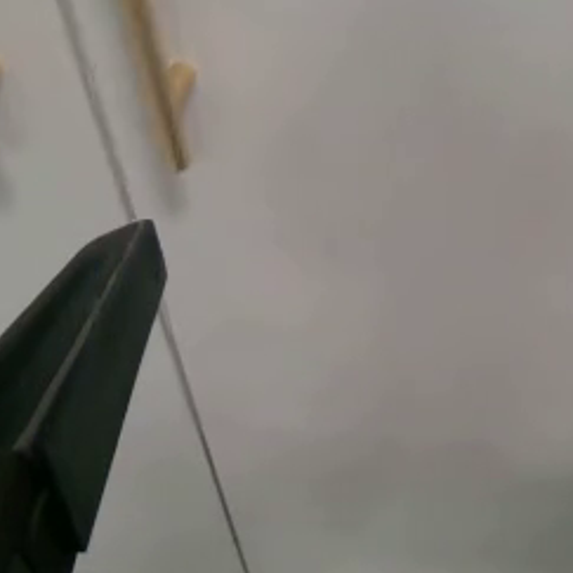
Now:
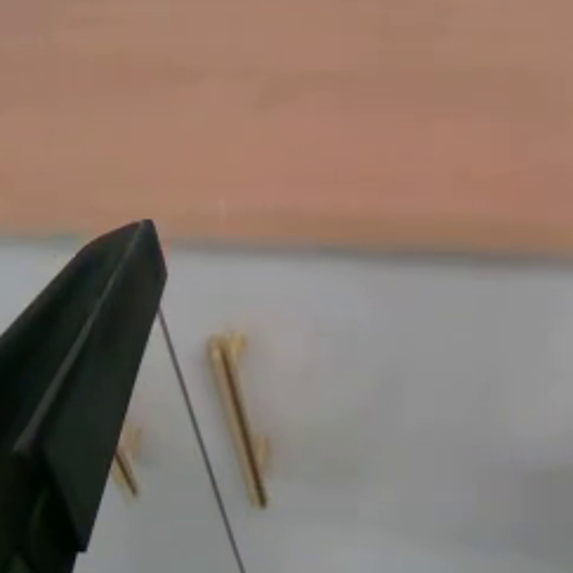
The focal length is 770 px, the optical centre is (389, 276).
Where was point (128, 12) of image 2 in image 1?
out of view
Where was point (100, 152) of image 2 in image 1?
out of view
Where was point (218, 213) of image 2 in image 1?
out of view
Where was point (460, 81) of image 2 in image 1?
out of view
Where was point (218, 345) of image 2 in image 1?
out of view
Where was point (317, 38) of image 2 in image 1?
out of view
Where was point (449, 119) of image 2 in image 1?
out of view
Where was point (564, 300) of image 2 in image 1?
out of view
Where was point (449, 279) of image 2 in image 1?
out of view
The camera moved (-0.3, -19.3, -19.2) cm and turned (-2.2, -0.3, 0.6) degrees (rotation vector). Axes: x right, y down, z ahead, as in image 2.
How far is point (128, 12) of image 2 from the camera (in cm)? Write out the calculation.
Same point in image 1: out of view, so can't triangulate
Depth ≈ 46.6 cm
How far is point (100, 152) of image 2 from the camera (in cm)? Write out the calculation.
Same point in image 1: out of view, so can't triangulate
Depth ≈ 35.3 cm
